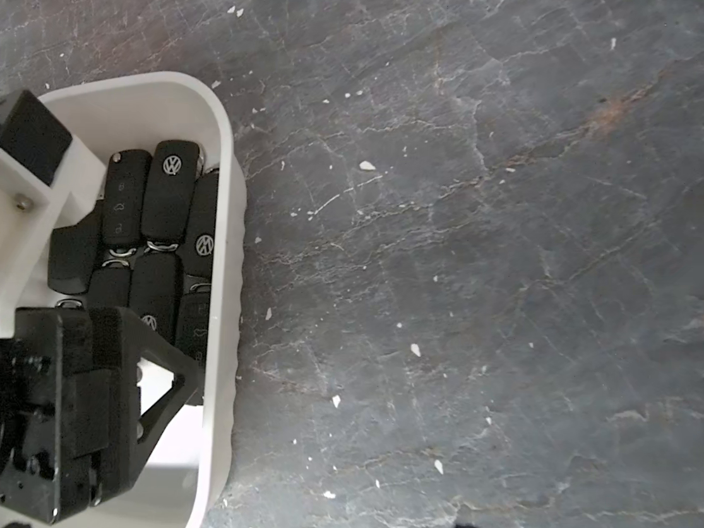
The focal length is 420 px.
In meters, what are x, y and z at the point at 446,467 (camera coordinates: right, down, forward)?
(0.046, 0.098, 0.230)

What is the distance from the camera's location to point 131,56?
308mm

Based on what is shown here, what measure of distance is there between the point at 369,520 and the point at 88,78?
0.352 m

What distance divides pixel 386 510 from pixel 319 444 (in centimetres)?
4.6

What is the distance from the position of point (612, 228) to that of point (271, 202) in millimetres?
180

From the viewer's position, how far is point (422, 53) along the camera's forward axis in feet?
0.934

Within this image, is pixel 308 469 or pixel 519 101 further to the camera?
pixel 519 101

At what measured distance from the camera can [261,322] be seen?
0.254 meters

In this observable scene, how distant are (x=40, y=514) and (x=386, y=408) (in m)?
0.171

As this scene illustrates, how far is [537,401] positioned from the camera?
0.773 ft

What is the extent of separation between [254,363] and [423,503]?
11.4 centimetres

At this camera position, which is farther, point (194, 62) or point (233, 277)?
point (194, 62)

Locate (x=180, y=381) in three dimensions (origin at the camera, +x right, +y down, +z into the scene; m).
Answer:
(-0.081, 0.052, 0.187)

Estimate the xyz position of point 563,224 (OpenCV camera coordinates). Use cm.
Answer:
(10.4, -1.7, 25.5)

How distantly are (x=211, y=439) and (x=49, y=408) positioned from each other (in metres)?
0.076

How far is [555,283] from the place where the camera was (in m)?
0.248

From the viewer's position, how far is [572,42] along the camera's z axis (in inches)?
10.91

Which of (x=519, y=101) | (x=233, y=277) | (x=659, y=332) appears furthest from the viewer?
(x=519, y=101)

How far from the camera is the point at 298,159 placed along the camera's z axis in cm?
27.6

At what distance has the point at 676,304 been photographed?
0.796ft

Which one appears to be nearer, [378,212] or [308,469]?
[308,469]

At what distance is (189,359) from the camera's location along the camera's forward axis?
19.5 cm

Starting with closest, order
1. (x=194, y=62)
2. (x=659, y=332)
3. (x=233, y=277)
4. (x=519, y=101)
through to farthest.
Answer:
(x=233, y=277)
(x=659, y=332)
(x=519, y=101)
(x=194, y=62)
